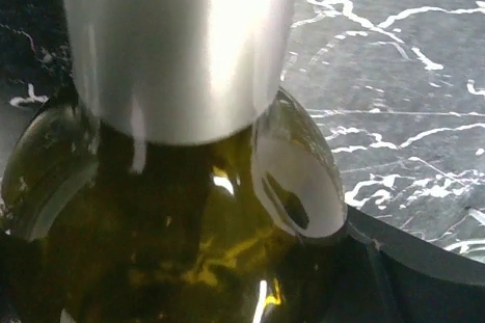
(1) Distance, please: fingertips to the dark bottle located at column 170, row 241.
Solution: The gap between the jaw tips and the dark bottle located at column 170, row 241 is about 6.5 centimetres.
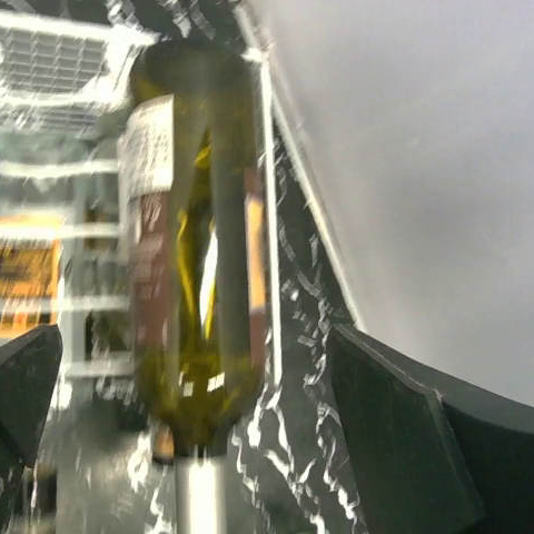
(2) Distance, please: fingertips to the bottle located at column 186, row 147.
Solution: The gap between the jaw tips and the bottle located at column 186, row 147 is about 12.6 centimetres.
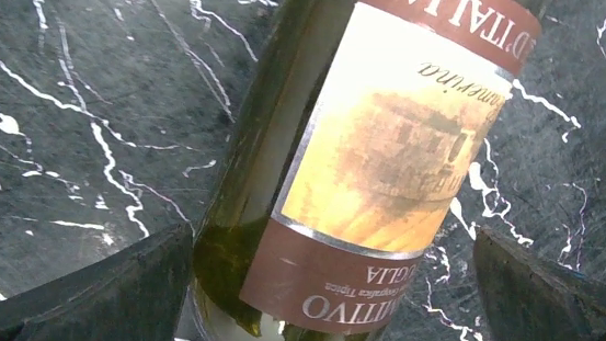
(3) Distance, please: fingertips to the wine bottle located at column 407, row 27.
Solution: The gap between the jaw tips and the wine bottle located at column 407, row 27 is about 6.8 centimetres.
